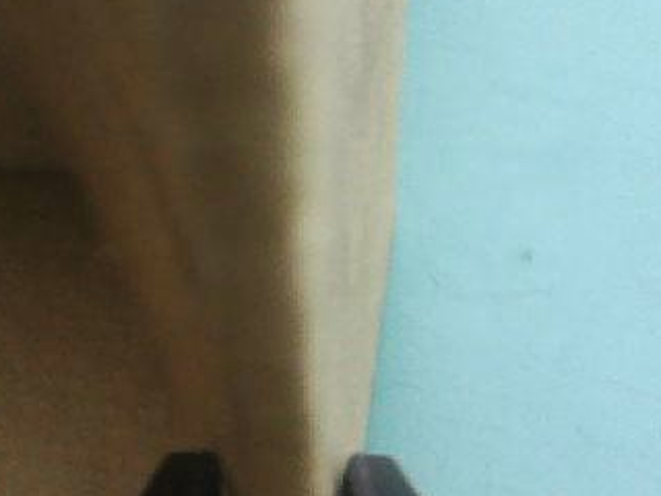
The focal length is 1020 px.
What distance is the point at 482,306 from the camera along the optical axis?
0.648ft

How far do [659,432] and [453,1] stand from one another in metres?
0.106

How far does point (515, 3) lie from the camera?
235mm

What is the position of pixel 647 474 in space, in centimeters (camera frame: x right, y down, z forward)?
(5.5, 3.9, 18.2)

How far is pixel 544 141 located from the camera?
216 mm

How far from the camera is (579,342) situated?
0.194 m

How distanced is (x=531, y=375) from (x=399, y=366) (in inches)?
0.95

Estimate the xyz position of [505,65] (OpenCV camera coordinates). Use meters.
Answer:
(0.038, -0.040, 0.226)

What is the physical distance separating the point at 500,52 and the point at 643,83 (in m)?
0.030

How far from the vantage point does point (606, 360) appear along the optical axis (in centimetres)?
19.2

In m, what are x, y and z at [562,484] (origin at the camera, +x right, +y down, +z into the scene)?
(0.040, 0.041, 0.180)

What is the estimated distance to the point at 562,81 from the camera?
0.224 m

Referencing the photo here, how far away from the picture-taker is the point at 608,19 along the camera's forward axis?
9.13 inches

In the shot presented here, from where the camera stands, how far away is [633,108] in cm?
22.0

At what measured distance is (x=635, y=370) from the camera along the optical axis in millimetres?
191
